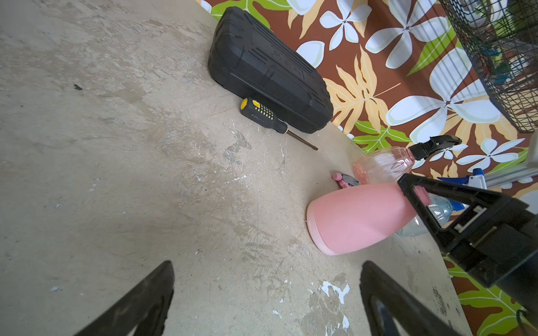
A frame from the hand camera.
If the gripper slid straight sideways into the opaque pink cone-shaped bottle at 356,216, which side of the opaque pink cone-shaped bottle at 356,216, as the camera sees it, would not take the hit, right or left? Right
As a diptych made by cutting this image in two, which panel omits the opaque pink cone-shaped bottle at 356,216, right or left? Left
